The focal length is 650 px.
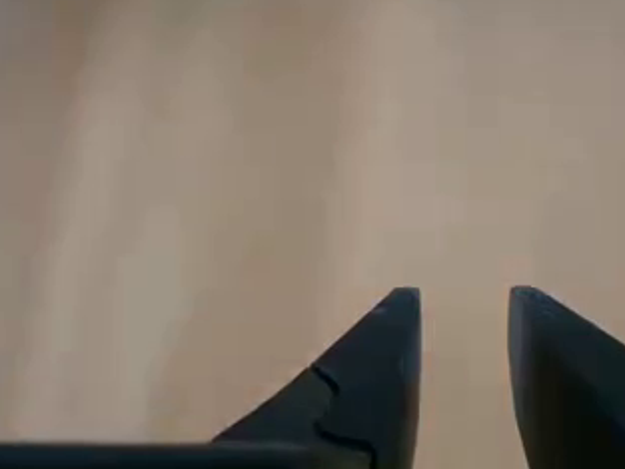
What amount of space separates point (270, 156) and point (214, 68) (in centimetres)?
3.9

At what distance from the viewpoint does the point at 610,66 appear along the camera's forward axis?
21.4cm

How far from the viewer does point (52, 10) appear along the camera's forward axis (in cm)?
24.9

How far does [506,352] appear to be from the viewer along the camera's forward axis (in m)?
0.203

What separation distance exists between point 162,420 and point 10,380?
5.2 cm

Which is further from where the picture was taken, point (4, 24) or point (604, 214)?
point (4, 24)

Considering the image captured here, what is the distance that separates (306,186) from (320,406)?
15.9cm

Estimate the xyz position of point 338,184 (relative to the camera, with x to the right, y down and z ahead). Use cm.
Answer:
(1.0, -1.7, 22.1)

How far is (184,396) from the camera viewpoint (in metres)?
0.217

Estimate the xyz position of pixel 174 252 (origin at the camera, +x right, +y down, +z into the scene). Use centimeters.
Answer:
(-4.5, 0.6, 22.6)

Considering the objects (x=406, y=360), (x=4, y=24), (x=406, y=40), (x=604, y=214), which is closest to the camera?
(x=406, y=360)

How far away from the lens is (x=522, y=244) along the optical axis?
0.683ft

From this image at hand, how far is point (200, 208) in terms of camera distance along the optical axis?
0.227 metres

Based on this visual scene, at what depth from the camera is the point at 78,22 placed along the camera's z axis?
0.247m

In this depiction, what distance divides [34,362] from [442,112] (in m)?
0.158

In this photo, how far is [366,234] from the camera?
0.711 feet

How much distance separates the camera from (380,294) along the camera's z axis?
0.698 ft

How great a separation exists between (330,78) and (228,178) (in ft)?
0.163

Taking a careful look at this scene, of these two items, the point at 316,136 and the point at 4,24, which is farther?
the point at 4,24

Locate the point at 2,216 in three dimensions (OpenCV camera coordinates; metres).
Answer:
(-0.104, -0.007, 0.237)

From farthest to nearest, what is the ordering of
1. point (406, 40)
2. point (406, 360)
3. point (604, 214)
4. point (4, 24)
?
point (4, 24)
point (406, 40)
point (604, 214)
point (406, 360)

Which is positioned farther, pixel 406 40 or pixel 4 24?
pixel 4 24

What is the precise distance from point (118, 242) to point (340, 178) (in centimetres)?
7.7
